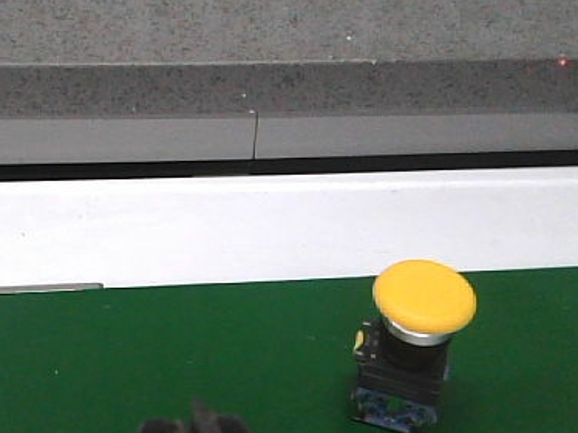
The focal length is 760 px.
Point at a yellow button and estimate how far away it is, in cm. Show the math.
Location: (422, 296)
Edges: (374, 296), (475, 296)
Span in the image = 475 − 374 = 101 px
Physical span ≈ 3.9 cm
Distance = focal length × physical span / span in the image = 760 × 3.9 / 101 = 29.3 cm
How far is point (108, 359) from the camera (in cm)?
36.5
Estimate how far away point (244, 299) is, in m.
0.39
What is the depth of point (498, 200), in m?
0.56
